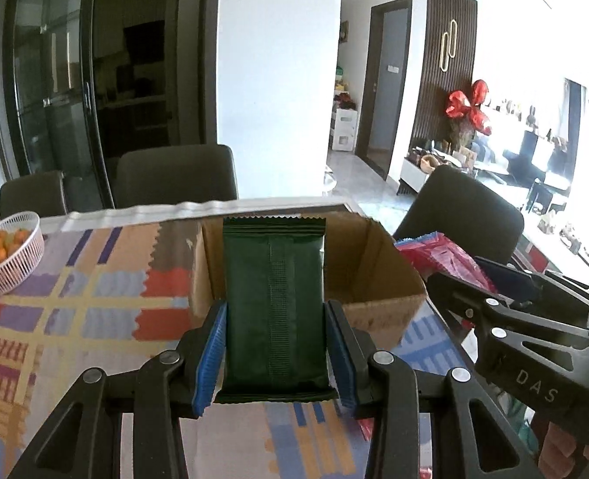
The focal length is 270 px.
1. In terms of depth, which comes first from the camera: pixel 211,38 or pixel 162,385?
pixel 162,385
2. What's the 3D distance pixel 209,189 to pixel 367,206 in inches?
70.7 in
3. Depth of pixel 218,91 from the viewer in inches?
43.9 in
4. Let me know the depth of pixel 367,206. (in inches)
90.4 in
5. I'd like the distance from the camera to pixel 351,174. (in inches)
113.2 in
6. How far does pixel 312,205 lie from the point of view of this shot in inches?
27.2 in
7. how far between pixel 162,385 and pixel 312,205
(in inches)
25.5 in
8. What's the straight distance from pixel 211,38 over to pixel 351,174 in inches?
86.0 in
